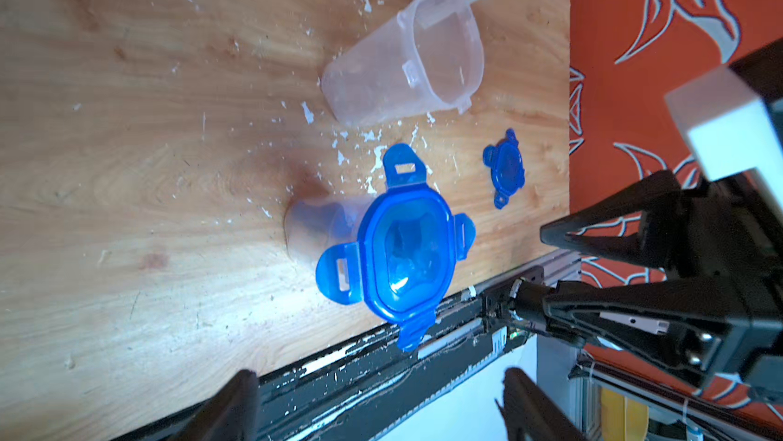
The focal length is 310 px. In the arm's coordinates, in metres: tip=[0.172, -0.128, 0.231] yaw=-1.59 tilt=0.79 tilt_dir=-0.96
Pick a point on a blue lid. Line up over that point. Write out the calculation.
Blue lid: at (410, 243)
Going straight down, the gripper lands at: (218, 263)
Gap right in the image ≈ 0.085 m
Gap up in the image ≈ 0.024 m
Image right, in the arm's axes = (cos(yaw), sin(yaw)) = (cos(-1.59), sin(-1.59)) = (-0.019, -1.000)
Image up, in the arm's axes = (-sin(yaw), cos(yaw)) = (1.000, -0.019)
Move = gap right * image right + gap up * image up = 0.085 * (-0.019, -1.000) + 0.024 * (1.000, -0.019) = (0.022, -0.085) m
New position = tip + move = (0.172, -0.128) + (0.022, -0.085) = (0.194, -0.213) m
Length of the move = sqrt(0.022^2 + (-0.085)^2) = 0.088 m
Lined up to begin with (within 0.02 m)? 0.088 >= 0.02, so no
